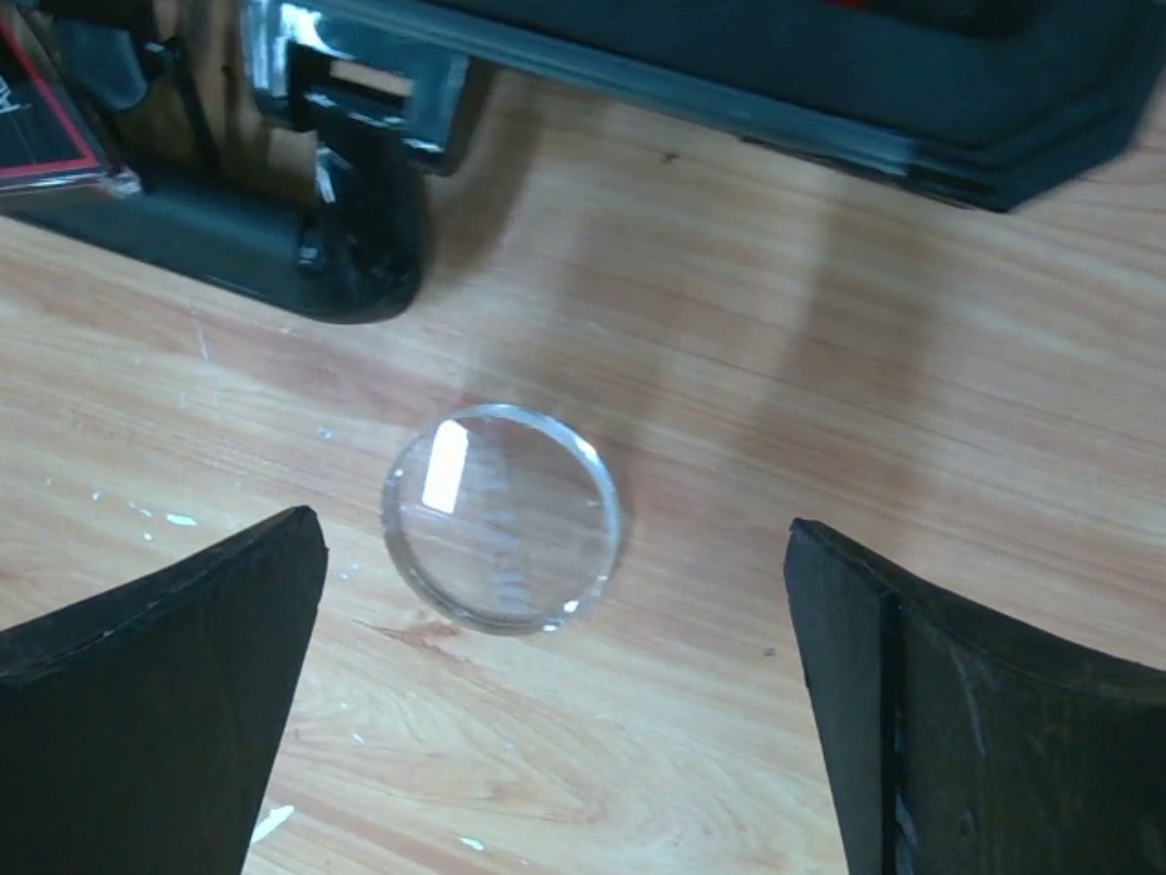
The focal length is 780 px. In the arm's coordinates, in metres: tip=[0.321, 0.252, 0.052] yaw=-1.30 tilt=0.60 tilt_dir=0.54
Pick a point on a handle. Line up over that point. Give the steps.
Handle: pixel (348, 219)
Where the gripper would land: (586, 465)
Gap right in the picture ≈ -0.036 m
Gap up in the picture ≈ 0.057 m
Picture right, in the arm's axes = (cos(yaw), sin(yaw)) = (cos(-1.30), sin(-1.30)) = (0.267, -0.964)
Picture up, in the arm's axes = (-sin(yaw), cos(yaw)) = (0.964, 0.267)
Move = gap right * picture right + gap up * picture up = -0.036 * (0.267, -0.964) + 0.057 * (0.964, 0.267) = (0.045, 0.050) m
Target = tip + move = (0.321, 0.252) + (0.045, 0.050) = (0.366, 0.302) m
Distance to move = sqrt(0.045^2 + 0.050^2) = 0.067 m
Already lined up (within 0.02 m)? 0.067 >= 0.02, so no
